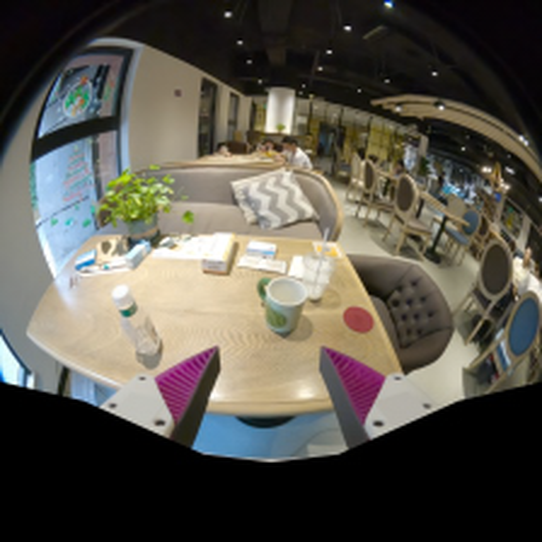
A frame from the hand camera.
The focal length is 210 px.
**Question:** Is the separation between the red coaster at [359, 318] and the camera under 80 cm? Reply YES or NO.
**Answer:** YES.

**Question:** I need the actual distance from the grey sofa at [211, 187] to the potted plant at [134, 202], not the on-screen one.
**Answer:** I get 103.7 cm.

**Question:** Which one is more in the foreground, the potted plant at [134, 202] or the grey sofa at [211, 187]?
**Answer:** Pretty sure it's the potted plant.

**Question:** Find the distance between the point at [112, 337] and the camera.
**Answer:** The depth is 38.0 cm.

